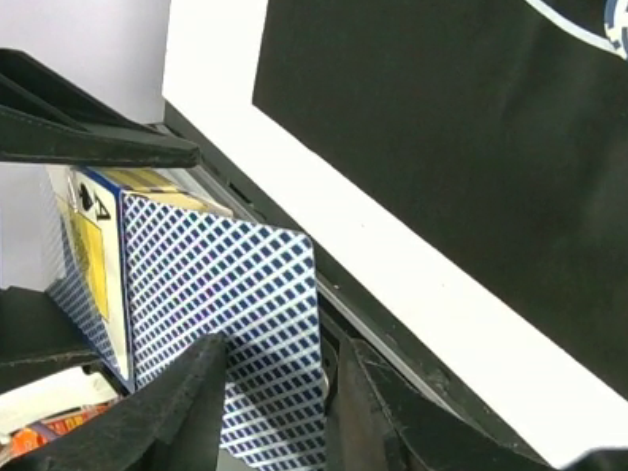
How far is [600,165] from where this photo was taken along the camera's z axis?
0.274 m

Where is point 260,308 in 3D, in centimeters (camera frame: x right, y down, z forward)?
(-1.2, 1.6, 13.9)

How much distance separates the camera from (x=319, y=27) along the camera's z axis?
0.418m

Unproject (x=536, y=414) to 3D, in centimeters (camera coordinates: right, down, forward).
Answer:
(11.3, 9.1, 31.5)

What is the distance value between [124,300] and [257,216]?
0.338 meters

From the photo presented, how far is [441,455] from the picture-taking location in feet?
0.253

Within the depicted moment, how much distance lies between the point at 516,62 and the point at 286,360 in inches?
8.75

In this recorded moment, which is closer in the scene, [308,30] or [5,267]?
[308,30]

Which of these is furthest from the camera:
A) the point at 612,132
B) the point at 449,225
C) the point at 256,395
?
the point at 449,225

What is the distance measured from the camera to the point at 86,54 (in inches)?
24.40

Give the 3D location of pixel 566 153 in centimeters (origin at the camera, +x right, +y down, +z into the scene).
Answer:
(11.4, -3.7, 28.6)

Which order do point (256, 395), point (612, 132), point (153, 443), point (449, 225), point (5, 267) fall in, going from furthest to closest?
point (5, 267) > point (449, 225) > point (612, 132) > point (256, 395) > point (153, 443)

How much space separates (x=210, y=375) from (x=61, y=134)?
10.2 centimetres

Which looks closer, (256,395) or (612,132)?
(256,395)

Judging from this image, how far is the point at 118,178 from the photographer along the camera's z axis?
0.180 m

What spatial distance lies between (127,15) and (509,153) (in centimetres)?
45.3

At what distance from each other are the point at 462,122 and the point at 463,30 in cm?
4.6

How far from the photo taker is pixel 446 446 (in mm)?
81

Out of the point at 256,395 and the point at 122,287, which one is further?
the point at 122,287

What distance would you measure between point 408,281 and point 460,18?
150 mm

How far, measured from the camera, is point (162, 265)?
160 mm

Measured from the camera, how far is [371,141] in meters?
0.391

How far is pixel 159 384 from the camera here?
0.106 meters
